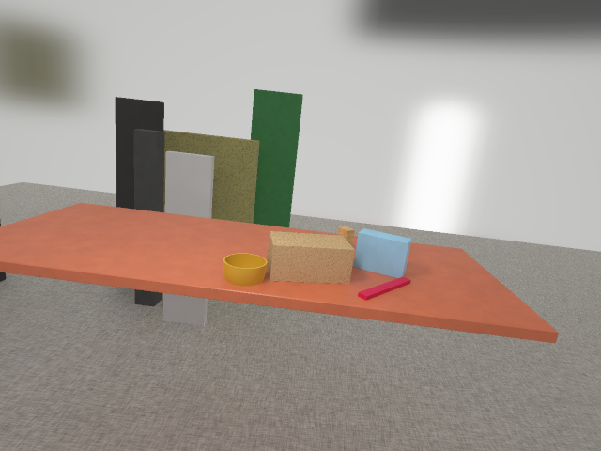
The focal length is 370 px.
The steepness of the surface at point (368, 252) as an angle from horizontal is 90°.
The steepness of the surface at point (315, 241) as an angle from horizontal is 0°.
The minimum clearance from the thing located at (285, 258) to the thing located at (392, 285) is 60 mm.
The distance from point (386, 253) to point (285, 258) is 311 mm.
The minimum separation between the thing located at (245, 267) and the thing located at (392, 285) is 236 mm.
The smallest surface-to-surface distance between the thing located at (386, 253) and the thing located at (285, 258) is 48 mm.
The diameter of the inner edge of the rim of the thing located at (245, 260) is 102 mm.
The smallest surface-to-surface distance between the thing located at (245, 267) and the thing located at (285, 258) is 11 mm.
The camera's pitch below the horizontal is 15°.
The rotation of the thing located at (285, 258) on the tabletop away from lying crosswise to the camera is 9°.
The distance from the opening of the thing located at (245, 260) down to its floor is 44 mm.
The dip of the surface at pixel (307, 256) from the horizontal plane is 90°.
